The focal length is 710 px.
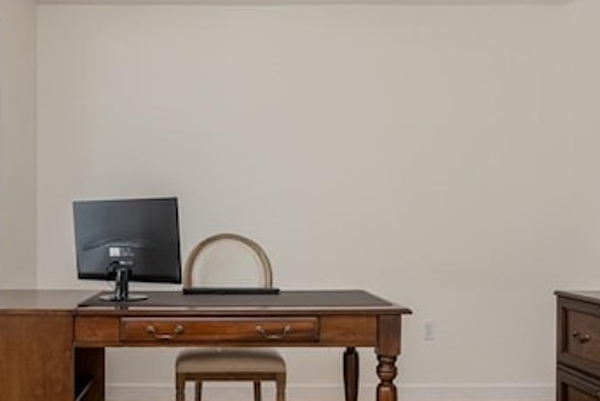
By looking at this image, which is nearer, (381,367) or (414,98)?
(381,367)

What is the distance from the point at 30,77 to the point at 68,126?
360 millimetres

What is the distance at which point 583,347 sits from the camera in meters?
3.18

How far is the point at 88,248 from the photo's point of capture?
279cm

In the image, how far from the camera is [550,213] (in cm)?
448

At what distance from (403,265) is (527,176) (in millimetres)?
914

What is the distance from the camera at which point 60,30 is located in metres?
4.18

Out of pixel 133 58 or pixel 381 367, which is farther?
pixel 133 58

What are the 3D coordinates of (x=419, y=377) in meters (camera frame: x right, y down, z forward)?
(0.71, 1.07, 4.34)

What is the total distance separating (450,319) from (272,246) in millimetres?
1162

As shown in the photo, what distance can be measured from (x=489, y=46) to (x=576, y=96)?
58cm

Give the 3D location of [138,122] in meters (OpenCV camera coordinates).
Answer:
(-0.97, -0.47, 4.22)

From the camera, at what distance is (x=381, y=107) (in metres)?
4.39

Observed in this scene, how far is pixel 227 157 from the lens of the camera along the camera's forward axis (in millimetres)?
4265

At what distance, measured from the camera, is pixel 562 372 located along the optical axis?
3331 mm

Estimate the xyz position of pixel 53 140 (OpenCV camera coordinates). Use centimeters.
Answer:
(-148, -36, 415)

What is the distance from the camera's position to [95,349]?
3.07m

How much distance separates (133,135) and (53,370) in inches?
83.3

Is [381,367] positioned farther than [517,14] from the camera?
No

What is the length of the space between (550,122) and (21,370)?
344 cm

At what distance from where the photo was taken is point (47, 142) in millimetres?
4139
